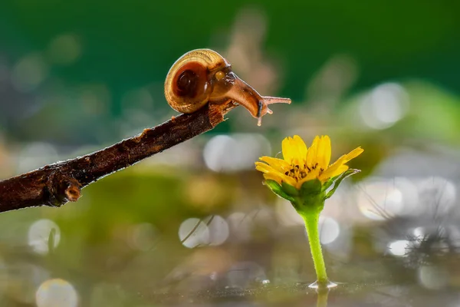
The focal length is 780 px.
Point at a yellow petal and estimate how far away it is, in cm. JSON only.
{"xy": [274, 173], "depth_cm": 12.8}
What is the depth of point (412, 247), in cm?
15.8
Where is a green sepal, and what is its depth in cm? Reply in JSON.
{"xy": [340, 180], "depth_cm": 12.8}
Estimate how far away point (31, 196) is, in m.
0.125
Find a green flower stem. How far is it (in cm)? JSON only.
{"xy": [315, 245], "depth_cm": 13.4}
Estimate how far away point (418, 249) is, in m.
0.157
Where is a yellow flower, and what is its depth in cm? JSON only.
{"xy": [304, 162], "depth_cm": 13.7}
